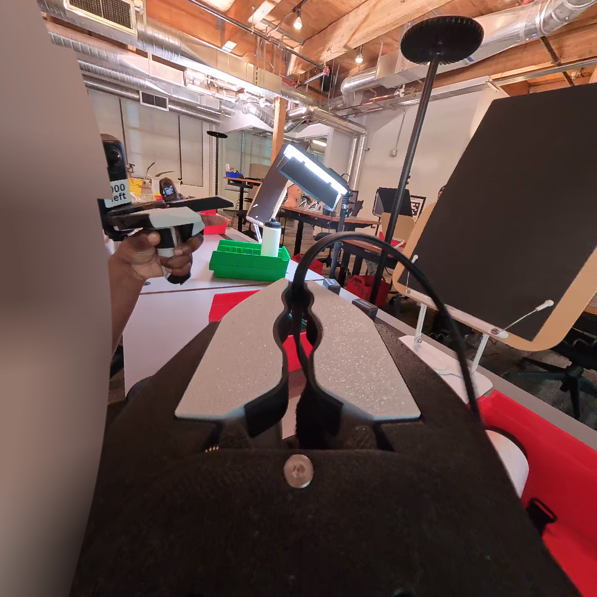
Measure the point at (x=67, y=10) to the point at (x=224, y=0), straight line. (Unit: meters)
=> Roughly 2.03 m
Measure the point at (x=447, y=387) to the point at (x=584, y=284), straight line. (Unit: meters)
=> Roughly 0.52 m
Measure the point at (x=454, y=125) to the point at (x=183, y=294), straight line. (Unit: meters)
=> Roughly 5.43 m
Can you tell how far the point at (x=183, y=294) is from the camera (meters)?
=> Roughly 0.77 m
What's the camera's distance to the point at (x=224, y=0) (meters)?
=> Roughly 3.63 m
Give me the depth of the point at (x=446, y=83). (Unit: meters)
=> Roughly 4.27 m
